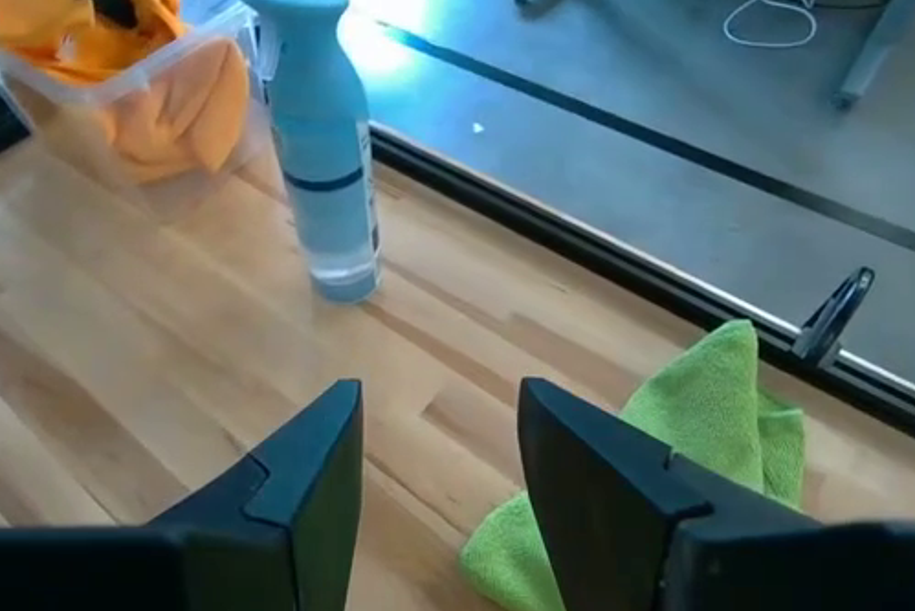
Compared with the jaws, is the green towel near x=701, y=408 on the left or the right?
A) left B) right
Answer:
B
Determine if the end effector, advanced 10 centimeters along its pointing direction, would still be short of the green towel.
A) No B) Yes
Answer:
B
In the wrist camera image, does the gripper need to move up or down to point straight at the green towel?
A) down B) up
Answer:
A
